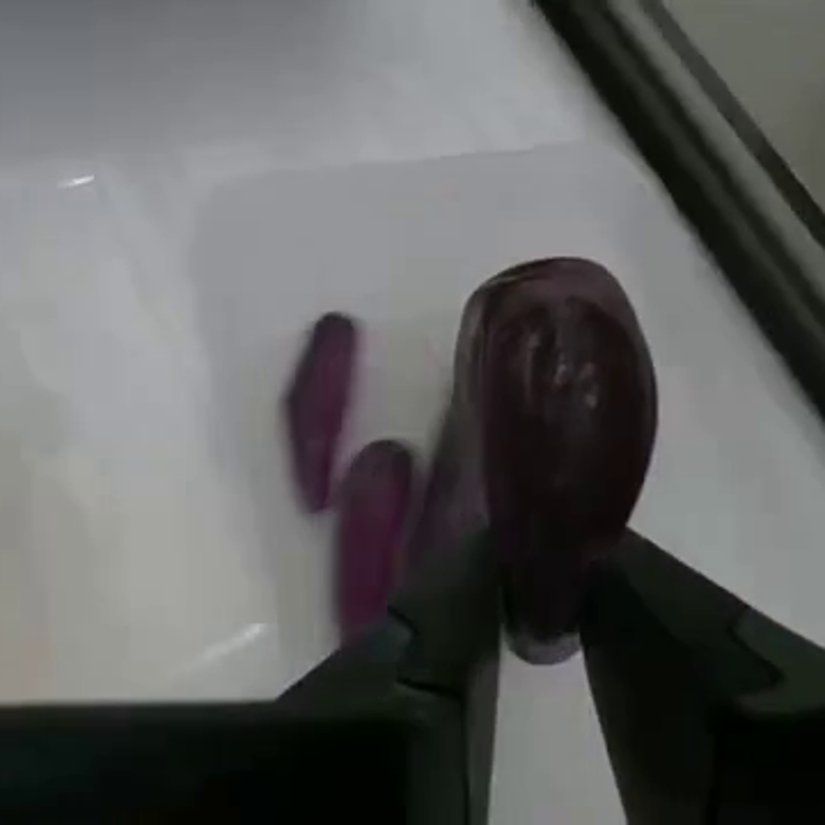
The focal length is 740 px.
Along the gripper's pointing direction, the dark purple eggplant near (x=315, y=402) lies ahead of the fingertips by 10.9 cm.
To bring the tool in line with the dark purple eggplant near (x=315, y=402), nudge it left.
